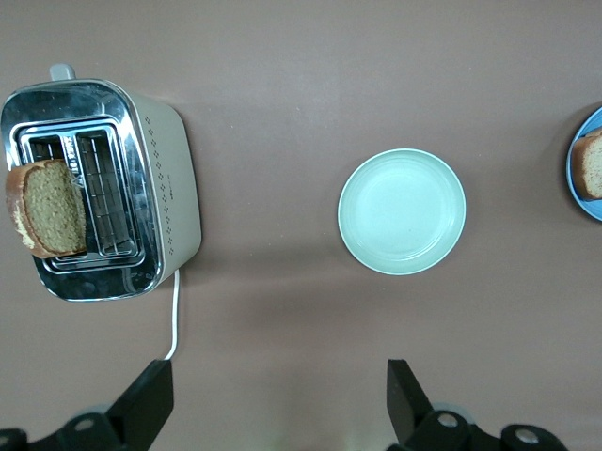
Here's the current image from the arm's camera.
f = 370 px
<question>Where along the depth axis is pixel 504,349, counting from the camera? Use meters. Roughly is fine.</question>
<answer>Approximately 0.63 meters</answer>
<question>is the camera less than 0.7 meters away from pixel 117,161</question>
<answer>Yes</answer>
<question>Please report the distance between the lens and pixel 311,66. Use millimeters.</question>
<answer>Approximately 549 millimeters</answer>
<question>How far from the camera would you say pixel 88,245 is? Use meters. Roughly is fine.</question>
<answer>Approximately 0.42 meters</answer>
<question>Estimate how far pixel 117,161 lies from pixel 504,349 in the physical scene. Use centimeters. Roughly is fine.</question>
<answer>Approximately 67 centimeters</answer>
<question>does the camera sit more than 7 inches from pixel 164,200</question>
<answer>Yes</answer>
